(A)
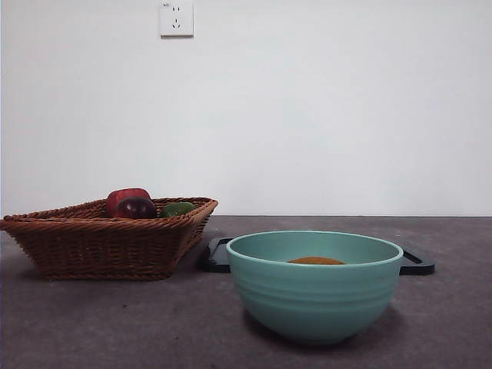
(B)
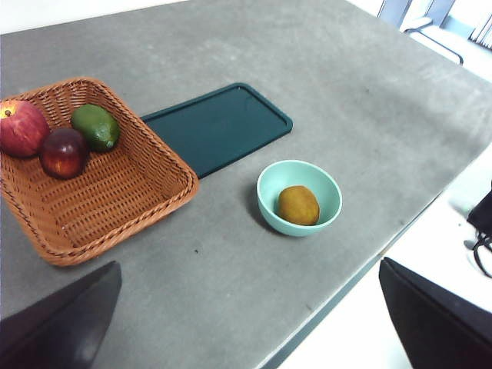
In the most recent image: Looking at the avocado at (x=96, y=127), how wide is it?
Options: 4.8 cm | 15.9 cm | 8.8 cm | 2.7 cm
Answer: 4.8 cm
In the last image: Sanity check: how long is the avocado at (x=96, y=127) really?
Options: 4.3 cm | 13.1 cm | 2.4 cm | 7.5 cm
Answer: 7.5 cm
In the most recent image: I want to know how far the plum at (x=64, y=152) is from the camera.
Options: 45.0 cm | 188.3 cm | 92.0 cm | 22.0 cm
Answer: 45.0 cm
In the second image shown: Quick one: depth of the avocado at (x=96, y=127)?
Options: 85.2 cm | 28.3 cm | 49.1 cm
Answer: 49.1 cm
